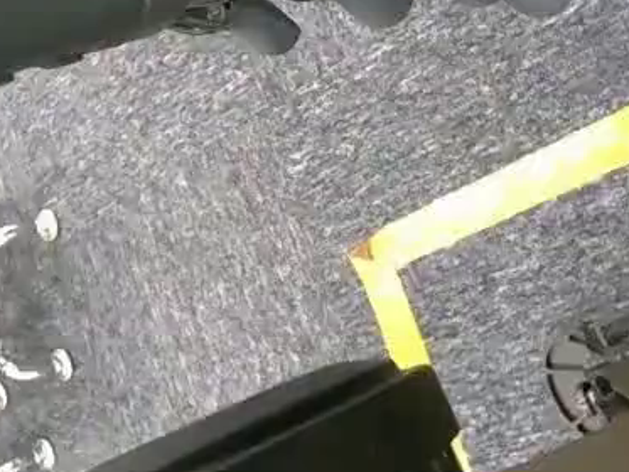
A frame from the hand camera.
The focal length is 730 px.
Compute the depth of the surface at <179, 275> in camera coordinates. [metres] 0.892 metres
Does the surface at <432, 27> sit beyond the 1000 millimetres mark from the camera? No
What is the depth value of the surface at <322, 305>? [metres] 0.764 metres
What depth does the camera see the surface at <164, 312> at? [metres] 0.913 metres
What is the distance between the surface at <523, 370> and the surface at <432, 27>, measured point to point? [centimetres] 32.4 centimetres
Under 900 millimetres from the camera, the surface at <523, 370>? Yes
